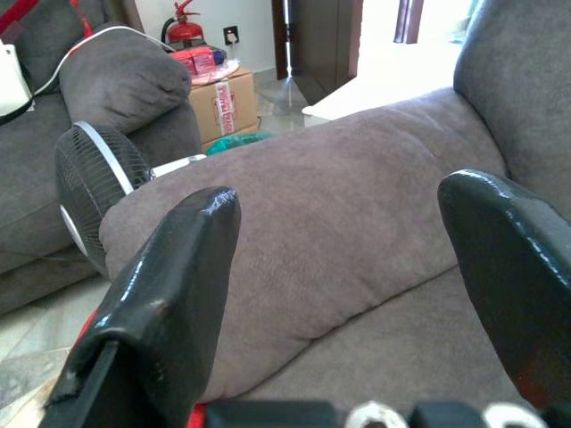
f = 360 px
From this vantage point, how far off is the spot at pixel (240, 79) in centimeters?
Around 112.6 cm
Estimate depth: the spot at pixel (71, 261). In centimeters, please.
Around 92.1 cm
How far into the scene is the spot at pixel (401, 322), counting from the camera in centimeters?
Around 42.7 cm
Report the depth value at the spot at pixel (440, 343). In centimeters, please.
Around 40.1 cm
